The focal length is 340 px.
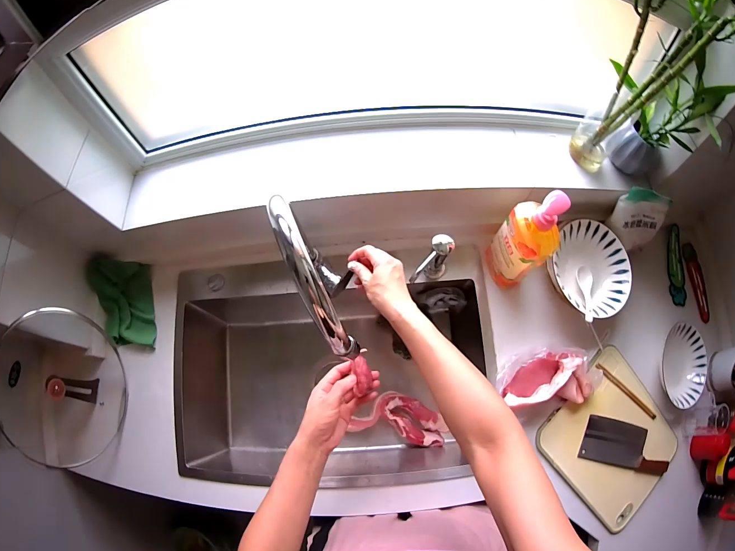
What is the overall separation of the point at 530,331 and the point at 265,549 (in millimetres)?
569

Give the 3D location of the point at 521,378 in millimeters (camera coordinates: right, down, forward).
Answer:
(282, 186, 561)

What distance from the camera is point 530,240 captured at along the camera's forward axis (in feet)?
1.595

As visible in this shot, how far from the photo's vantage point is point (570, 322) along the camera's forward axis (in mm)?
602

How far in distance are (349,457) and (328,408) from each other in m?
0.375

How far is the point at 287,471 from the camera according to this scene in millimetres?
389

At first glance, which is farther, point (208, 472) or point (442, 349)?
point (208, 472)

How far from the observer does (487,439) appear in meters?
0.323

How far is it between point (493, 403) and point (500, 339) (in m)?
0.290

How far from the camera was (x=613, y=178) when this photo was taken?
56.7 centimetres

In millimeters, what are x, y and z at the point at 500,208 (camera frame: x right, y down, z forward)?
(257, -131, 621)

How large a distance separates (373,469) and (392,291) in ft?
1.488

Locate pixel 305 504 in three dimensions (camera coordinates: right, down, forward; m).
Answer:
(-0.079, 0.308, 0.379)

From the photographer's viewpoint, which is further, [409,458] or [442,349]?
[409,458]

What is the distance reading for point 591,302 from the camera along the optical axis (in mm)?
564

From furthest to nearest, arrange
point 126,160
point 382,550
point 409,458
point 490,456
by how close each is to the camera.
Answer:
point 409,458
point 126,160
point 382,550
point 490,456

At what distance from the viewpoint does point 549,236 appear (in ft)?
1.655

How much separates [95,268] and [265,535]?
0.684 m

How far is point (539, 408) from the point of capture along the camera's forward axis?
0.551 m

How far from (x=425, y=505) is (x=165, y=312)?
0.662m

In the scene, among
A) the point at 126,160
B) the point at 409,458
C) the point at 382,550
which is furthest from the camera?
the point at 409,458

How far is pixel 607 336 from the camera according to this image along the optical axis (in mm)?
600

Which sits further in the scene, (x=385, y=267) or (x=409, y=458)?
(x=409, y=458)
